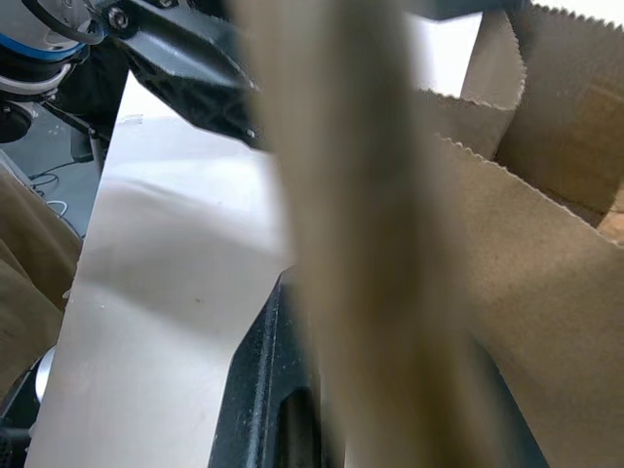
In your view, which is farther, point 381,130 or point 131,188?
point 131,188

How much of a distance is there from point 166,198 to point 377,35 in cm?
22.0

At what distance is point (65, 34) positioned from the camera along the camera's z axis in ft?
0.65

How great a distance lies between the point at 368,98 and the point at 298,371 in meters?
0.06

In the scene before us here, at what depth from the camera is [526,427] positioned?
0.06 meters

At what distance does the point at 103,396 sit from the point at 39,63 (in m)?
0.18

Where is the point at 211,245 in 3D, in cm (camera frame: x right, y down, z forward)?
(-5.8, 0.7, 23.1)

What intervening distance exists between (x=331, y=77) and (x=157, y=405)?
163 millimetres

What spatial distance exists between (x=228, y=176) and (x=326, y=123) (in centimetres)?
19.4

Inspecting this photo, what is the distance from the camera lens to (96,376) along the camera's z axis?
18.9 cm

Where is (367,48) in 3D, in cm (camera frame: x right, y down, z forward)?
(1.2, -3.7, 7.7)

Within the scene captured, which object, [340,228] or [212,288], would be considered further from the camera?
[212,288]

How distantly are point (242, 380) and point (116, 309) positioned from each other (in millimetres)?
179

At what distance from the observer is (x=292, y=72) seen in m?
0.09

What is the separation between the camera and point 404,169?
85 millimetres

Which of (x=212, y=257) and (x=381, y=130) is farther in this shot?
(x=212, y=257)

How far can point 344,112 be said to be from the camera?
8.3 centimetres

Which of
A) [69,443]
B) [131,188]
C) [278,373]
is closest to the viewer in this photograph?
[278,373]

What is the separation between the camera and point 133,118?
34.5 centimetres

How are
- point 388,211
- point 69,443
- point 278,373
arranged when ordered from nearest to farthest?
point 278,373, point 388,211, point 69,443

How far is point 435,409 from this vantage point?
0.07 metres

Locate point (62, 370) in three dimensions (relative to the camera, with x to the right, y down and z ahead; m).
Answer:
(-0.125, 0.070, 0.194)

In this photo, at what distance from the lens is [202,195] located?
26.2 centimetres
